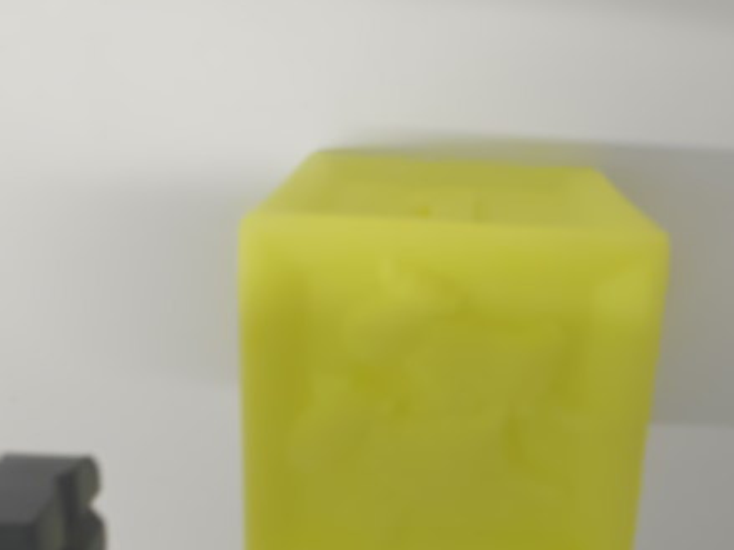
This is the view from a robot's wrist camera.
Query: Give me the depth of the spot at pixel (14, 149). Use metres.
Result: 0.161 metres.
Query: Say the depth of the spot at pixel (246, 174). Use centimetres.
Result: 15.9 centimetres.
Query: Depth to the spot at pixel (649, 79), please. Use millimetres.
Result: 147 millimetres.
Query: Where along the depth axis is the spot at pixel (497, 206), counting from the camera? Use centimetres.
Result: 12.0 centimetres.
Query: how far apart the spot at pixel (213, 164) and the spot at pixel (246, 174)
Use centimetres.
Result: 0.6 centimetres.
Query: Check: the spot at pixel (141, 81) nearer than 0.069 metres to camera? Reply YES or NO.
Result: NO.
